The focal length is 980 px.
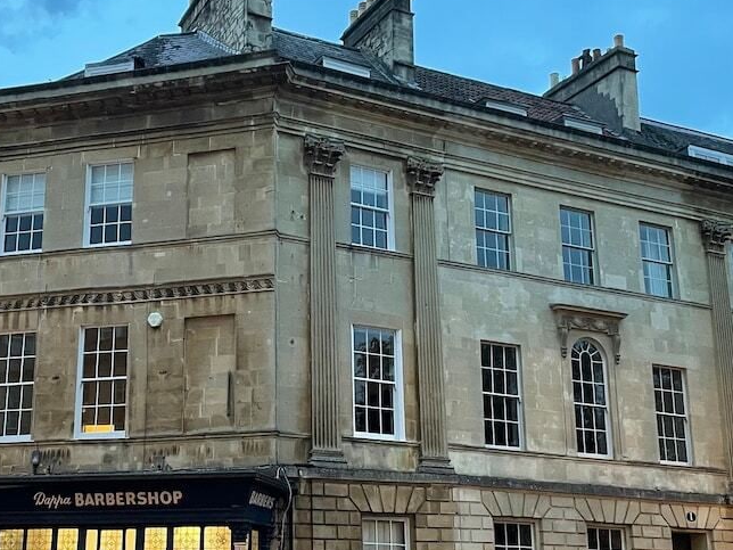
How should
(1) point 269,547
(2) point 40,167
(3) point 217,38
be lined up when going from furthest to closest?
(3) point 217,38
(2) point 40,167
(1) point 269,547

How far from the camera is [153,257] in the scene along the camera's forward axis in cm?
2063

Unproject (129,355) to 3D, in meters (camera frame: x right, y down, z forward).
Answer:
(-4.98, 1.69, 20.07)

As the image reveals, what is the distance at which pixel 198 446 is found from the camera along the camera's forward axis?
62.7ft

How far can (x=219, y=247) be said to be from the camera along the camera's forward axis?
20444 millimetres

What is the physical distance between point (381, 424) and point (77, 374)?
6542 millimetres

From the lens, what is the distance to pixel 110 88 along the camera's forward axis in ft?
70.0

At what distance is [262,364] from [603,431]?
885 cm

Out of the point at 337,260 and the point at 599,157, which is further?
the point at 599,157

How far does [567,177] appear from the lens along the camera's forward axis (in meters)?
24.9

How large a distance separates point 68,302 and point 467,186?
31.5 ft

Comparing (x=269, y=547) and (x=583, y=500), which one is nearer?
(x=269, y=547)

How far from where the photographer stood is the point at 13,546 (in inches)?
692

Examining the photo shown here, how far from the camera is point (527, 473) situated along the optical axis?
2189cm

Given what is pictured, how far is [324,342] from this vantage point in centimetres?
2023

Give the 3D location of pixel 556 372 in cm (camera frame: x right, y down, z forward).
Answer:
(438, 230, 2314)

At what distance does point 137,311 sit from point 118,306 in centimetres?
44

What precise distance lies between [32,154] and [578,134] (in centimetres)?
1309

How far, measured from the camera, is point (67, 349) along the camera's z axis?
20.3 meters

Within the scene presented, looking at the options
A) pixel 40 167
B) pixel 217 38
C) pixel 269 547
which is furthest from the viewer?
pixel 217 38

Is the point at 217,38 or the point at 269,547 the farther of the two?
the point at 217,38

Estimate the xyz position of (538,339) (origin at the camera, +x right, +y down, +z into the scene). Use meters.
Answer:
(3.98, 1.53, 23.17)

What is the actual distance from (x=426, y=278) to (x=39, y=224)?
28.7ft
